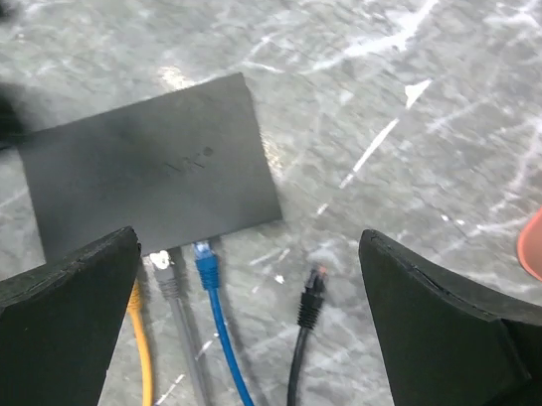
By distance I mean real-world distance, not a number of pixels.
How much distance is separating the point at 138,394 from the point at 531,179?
31.1 centimetres

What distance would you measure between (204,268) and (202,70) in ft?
0.459

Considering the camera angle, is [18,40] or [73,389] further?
[18,40]

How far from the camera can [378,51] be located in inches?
10.82

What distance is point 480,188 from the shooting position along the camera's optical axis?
0.271m

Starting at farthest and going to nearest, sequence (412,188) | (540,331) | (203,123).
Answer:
1. (412,188)
2. (203,123)
3. (540,331)

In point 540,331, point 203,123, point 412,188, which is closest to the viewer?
point 540,331

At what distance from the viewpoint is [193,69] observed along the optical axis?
0.912 feet

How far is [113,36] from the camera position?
0.919 feet

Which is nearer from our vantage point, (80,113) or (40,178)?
(40,178)

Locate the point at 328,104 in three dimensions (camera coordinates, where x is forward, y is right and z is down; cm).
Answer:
(27.5, 4.1, -7.0)

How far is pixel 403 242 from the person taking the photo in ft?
0.892

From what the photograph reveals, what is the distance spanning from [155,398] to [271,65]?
249 millimetres

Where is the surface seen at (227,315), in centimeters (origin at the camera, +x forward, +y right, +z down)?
(27.4, -3.1, 7.8)

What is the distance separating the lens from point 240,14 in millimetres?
278

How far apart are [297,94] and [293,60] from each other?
2.6 cm

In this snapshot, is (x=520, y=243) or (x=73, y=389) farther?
(x=520, y=243)

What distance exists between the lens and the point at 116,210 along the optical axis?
0.828 feet

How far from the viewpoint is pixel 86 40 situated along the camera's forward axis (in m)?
0.281

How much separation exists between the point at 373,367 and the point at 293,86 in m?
0.202

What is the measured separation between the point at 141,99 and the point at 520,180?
10.71 inches

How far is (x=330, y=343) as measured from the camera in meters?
0.272

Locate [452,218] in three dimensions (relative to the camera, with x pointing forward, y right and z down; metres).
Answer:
(0.271, 0.125, 0.011)
